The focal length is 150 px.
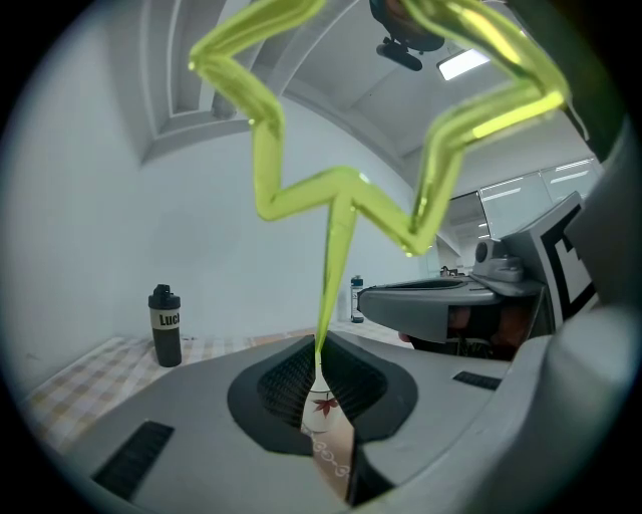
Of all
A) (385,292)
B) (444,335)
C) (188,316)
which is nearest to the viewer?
(444,335)

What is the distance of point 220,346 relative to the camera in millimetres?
420

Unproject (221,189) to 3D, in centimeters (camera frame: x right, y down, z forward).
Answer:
(-44.6, -29.8, 56.9)

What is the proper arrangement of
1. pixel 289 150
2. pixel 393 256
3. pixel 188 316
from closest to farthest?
pixel 188 316 < pixel 289 150 < pixel 393 256

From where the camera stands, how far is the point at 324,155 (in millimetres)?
985

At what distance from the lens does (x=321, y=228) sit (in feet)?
2.821

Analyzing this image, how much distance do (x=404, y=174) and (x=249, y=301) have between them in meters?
3.120

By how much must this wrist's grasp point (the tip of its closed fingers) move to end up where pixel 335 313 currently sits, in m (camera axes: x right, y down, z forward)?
(0.072, 0.279, 0.731)

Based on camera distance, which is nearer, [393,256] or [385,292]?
[385,292]

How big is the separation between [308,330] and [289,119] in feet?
4.398

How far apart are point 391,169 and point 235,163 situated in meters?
1.860

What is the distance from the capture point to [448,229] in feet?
12.144

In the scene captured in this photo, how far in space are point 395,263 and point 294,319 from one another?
109.3cm

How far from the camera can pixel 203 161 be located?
0.523m

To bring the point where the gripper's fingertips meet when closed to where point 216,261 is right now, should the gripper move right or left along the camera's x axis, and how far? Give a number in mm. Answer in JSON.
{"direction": "left", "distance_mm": 426}

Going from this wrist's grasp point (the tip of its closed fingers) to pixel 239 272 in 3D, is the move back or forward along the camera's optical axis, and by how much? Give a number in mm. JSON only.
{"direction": "forward", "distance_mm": 466}

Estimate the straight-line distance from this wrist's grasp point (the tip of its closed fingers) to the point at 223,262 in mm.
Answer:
594

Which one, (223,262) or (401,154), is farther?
(401,154)

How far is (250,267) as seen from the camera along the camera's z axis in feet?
1.988

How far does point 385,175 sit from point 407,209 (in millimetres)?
541

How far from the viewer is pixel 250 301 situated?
58.4 cm

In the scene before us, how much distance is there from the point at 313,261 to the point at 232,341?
524 millimetres

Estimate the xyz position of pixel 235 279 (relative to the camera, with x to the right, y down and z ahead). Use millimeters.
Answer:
(-351, 95, 563)

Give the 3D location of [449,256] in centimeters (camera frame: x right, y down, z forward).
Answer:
(403.7, 0.7, 393.4)

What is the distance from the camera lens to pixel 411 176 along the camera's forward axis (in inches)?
97.79

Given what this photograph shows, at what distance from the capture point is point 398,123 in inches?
72.59

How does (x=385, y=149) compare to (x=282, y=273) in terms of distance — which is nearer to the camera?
(x=282, y=273)
